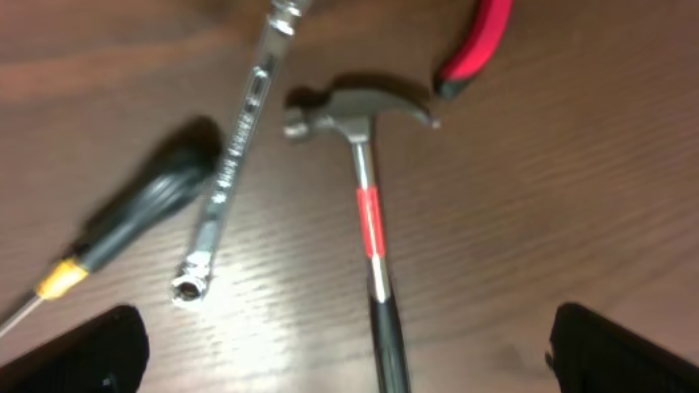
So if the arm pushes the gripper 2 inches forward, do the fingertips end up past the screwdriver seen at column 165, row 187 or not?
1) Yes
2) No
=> 2
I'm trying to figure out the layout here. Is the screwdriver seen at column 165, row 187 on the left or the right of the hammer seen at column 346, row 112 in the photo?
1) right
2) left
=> 2
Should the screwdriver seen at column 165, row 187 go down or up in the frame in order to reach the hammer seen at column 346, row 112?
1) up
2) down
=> 1
